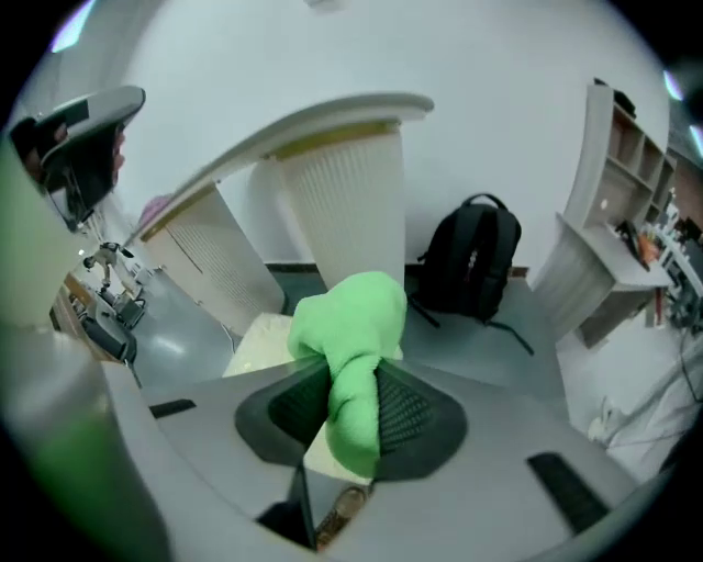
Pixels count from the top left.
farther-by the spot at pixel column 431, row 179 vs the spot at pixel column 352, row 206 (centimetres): 23.0
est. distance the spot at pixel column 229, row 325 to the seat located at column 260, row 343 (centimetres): 59.6
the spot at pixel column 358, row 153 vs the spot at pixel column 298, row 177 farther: spot at pixel column 298, row 177
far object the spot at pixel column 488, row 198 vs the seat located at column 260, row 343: spot at pixel column 488, row 198
